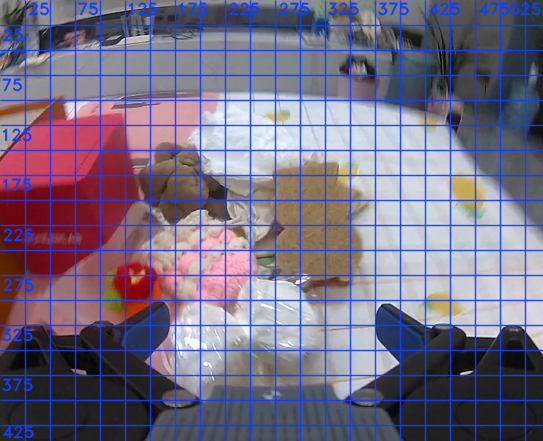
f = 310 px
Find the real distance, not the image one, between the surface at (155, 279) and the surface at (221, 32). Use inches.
68.9 inches
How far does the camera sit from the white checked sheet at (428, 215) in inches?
14.9 inches
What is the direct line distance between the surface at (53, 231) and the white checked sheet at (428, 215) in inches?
16.3 inches
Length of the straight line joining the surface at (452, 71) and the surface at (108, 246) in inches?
81.6 inches
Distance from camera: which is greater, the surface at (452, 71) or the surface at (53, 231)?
The surface at (452, 71)
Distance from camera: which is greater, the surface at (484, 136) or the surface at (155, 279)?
The surface at (484, 136)
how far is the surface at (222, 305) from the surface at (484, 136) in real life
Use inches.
80.3 inches
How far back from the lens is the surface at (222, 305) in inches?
10.1 inches
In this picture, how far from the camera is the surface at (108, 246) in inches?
9.7 inches
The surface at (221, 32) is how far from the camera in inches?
61.9 inches
